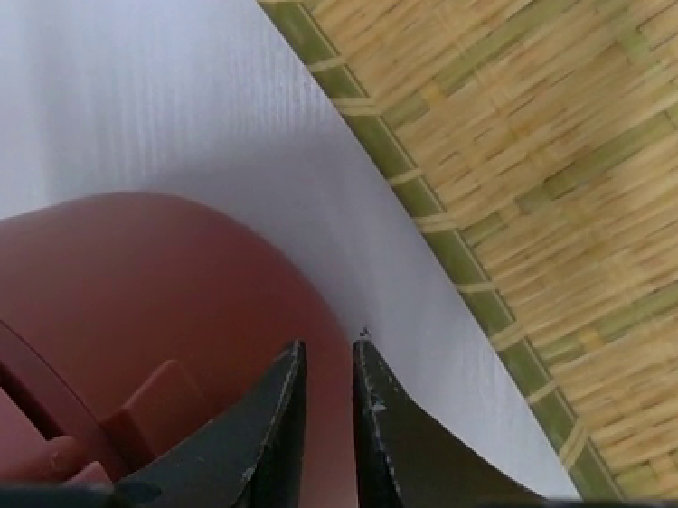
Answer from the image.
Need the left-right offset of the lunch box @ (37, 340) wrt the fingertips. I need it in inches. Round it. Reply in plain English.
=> To be in line with the lunch box @ (37, 340), the fingertips should slide 2in left.
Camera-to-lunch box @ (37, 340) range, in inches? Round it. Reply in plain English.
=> The camera is separated from the lunch box @ (37, 340) by 5in.
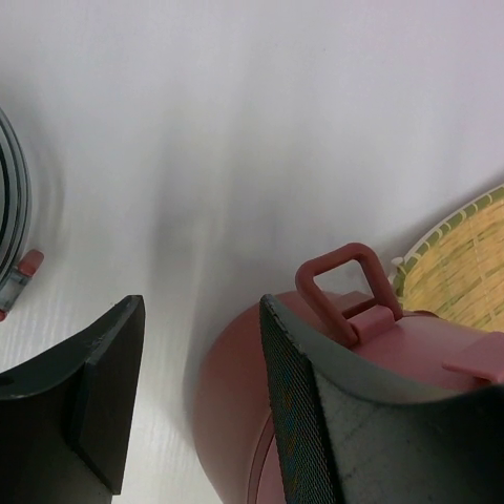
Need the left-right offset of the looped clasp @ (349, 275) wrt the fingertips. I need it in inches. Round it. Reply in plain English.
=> To be in line with the looped clasp @ (349, 275), the fingertips should slide 4in right.
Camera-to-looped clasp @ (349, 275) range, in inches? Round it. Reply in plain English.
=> The camera is separated from the looped clasp @ (349, 275) by 11in.
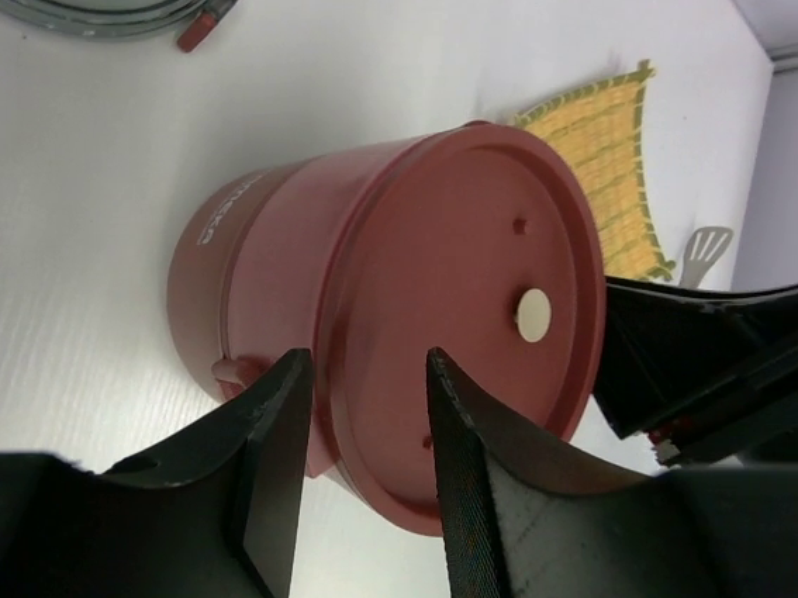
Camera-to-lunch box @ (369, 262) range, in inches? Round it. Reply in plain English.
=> The camera is separated from the lunch box @ (369, 262) by 6in.
